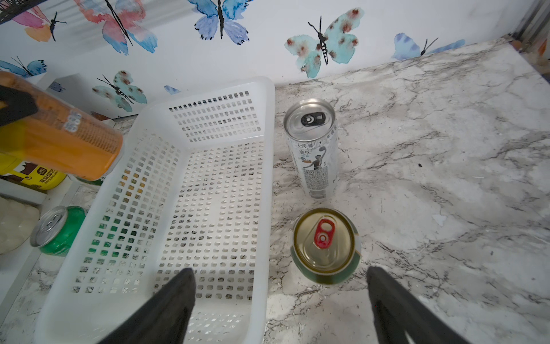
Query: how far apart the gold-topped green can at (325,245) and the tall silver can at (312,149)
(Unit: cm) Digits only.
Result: 8.5
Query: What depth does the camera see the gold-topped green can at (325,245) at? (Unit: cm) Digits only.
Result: 16.5
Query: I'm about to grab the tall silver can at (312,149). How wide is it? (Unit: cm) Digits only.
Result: 5.1
